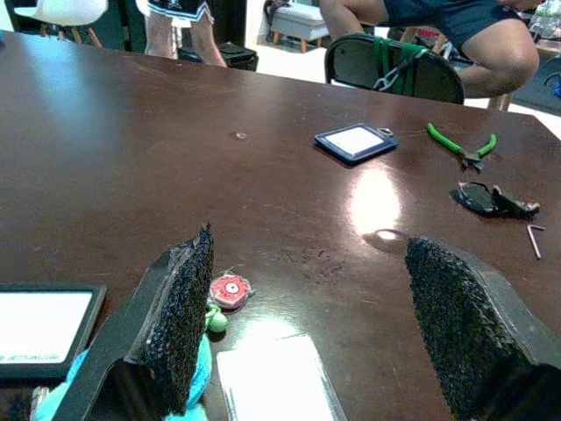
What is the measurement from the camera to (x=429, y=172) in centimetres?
42.5

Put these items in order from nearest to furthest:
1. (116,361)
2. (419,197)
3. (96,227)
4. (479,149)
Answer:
(116,361) → (96,227) → (419,197) → (479,149)

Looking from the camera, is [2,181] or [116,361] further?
[2,181]

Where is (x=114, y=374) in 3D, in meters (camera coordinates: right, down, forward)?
(-0.029, 0.029, 0.062)

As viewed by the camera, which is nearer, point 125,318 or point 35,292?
point 125,318

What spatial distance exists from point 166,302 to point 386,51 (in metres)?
0.92

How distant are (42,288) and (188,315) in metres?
0.19

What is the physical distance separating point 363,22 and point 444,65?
0.62m

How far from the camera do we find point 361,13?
1.27m

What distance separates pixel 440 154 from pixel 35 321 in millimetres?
461

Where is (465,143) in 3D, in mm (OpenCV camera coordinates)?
(263, -90, 505)

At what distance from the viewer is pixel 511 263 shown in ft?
0.97

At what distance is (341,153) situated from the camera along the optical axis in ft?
1.40

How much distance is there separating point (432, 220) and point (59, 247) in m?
0.32

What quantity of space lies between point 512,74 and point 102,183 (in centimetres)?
110.1

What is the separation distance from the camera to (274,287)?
0.819ft

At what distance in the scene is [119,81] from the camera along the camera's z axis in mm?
589

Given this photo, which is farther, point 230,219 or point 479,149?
point 479,149

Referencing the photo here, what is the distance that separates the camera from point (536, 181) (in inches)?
17.05

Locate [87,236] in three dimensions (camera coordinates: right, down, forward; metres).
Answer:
(-0.149, 0.023, 0.272)

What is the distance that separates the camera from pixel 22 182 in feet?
1.06

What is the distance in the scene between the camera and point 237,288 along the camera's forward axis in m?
0.24

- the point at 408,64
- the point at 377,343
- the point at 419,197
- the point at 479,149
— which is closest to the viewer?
the point at 377,343
